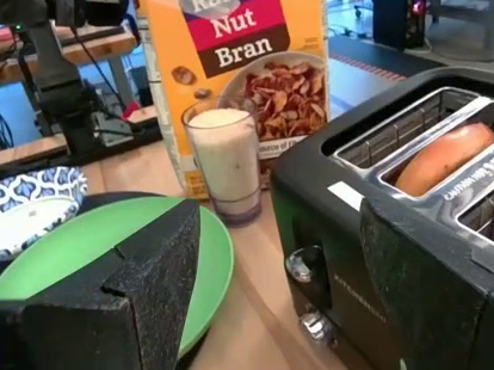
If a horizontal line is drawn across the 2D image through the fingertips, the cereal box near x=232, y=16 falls above it.
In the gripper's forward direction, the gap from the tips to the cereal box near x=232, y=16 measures 38.0 cm.
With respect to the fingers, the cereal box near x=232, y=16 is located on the left.
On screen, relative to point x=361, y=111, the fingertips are lower.
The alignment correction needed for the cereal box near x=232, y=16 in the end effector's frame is 4.0 cm to the left and 4.7 cm up.
